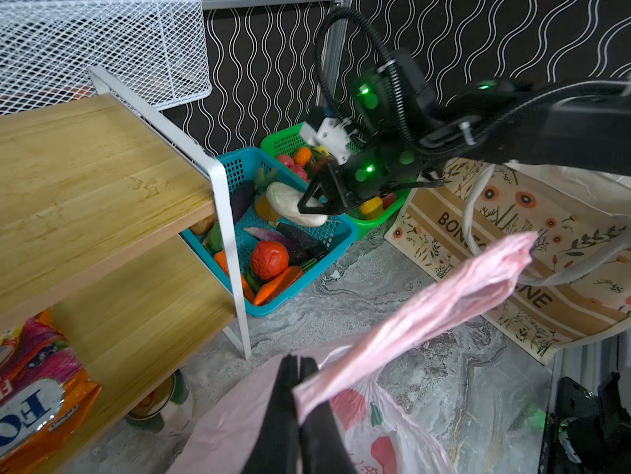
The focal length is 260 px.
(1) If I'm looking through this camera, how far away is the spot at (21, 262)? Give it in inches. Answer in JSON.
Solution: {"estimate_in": 5.4}
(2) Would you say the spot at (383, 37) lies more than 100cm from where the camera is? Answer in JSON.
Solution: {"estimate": false}
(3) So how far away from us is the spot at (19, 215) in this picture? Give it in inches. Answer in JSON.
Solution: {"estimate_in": 6.0}
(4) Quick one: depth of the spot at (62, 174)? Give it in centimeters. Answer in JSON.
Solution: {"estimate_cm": 17.8}
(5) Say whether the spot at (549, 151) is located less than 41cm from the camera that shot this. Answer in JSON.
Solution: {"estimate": true}
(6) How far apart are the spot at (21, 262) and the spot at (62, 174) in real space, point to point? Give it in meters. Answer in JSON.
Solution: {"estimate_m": 0.072}
